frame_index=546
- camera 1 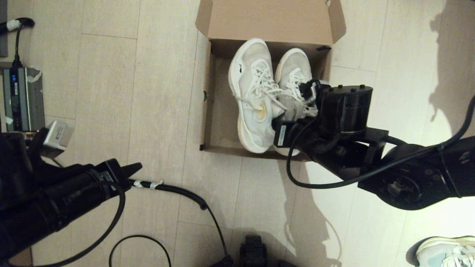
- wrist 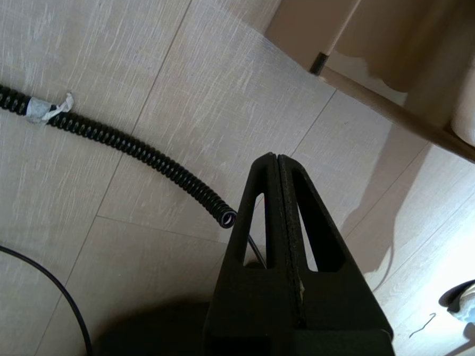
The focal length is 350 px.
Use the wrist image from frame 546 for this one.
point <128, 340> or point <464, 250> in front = point <128, 340>
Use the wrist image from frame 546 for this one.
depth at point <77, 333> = 0.555 meters
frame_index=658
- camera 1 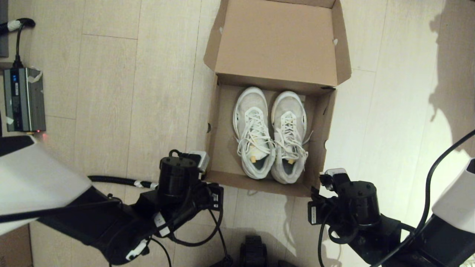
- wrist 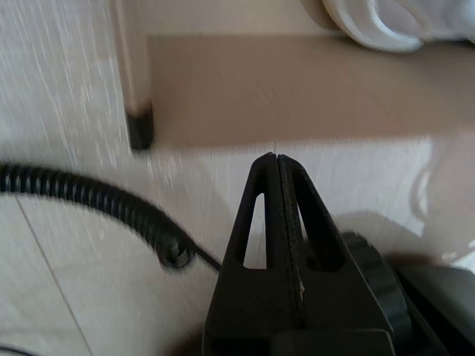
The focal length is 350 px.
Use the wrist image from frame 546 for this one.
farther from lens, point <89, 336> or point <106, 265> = point <89, 336>
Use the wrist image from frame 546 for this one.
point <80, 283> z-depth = 0.497 meters
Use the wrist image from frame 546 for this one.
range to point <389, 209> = 0.582 meters
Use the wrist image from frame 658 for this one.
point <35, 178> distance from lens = 0.229 meters
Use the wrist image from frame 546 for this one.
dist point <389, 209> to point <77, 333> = 0.550 meters
